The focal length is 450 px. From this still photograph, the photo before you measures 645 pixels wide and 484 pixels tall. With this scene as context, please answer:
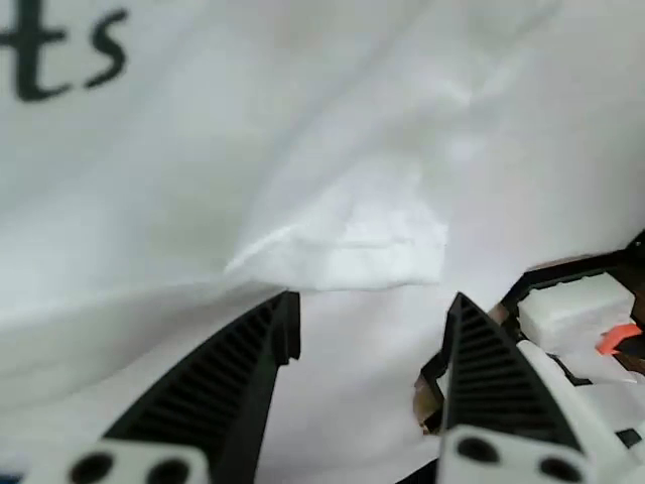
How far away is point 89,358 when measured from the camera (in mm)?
136

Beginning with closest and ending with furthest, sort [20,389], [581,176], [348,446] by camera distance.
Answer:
[20,389] < [581,176] < [348,446]

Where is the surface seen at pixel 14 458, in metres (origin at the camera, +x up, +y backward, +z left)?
(-0.072, -0.149, 0.101)

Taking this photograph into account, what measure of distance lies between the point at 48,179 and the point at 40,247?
0.061ft

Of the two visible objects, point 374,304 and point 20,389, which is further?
point 374,304

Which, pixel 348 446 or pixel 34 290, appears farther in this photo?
pixel 348 446

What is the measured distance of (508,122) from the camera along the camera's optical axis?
0.455 feet

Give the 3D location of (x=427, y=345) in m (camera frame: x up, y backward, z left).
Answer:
(-0.047, -0.204, -0.047)

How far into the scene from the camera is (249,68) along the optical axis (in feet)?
0.330

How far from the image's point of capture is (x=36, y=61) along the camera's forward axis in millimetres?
86

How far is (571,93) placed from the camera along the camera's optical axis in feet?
0.461

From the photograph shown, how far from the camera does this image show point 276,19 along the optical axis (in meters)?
0.097

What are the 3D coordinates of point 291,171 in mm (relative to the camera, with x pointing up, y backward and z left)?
(19, -122, 8)

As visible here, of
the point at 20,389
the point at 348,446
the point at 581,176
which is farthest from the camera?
the point at 348,446

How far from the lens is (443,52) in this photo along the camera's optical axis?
116 mm

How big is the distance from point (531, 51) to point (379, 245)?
0.231 feet

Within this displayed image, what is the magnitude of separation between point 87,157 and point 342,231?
73mm

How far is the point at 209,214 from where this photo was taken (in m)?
0.120

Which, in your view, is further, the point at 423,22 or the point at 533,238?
the point at 533,238

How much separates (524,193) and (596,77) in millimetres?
42

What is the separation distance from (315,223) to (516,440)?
0.259 feet

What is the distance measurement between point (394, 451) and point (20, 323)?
0.711ft

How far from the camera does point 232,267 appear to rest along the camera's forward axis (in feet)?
0.441
